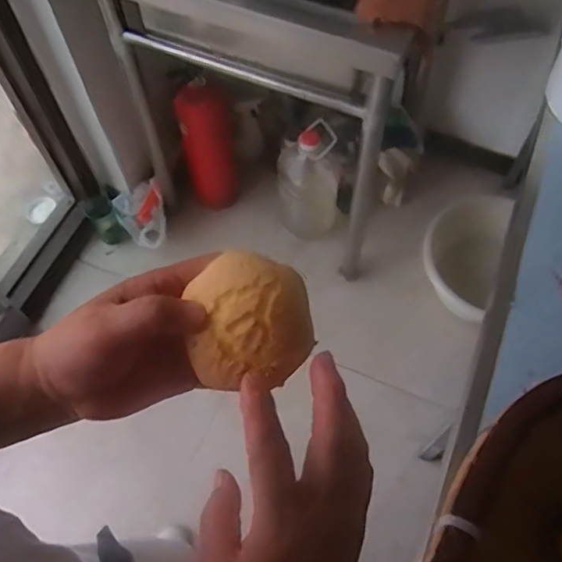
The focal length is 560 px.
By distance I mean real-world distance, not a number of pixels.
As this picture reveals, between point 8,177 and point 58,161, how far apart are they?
0.391m

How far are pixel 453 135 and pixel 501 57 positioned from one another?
0.224 m

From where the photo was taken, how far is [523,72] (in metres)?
1.325

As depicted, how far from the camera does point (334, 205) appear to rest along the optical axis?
153.4cm

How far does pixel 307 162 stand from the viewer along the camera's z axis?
1374mm

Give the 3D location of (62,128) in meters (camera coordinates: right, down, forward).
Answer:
(-0.597, -0.412, 1.596)

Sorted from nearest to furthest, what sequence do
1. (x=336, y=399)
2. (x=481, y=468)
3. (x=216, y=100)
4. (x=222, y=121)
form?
(x=336, y=399) → (x=481, y=468) → (x=216, y=100) → (x=222, y=121)

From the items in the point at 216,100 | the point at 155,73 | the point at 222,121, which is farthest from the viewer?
the point at 222,121

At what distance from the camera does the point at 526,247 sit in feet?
2.320

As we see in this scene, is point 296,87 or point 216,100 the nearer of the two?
point 296,87

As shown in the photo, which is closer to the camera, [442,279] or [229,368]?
[229,368]

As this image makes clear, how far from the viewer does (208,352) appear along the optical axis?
0.956ft

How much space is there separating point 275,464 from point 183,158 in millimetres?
1348

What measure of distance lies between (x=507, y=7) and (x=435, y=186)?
0.439 metres

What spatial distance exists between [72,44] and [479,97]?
3.640ft

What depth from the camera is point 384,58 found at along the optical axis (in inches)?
33.61

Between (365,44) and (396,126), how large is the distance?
705 mm

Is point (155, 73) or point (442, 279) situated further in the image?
point (442, 279)

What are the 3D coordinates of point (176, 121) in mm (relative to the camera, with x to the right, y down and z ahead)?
(-247, -376, 1385)

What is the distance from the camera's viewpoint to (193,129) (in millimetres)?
1484

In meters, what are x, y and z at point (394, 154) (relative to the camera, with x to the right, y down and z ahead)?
(0.281, -0.308, 1.412)

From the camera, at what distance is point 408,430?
3.716 ft

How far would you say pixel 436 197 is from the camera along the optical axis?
152.9 centimetres
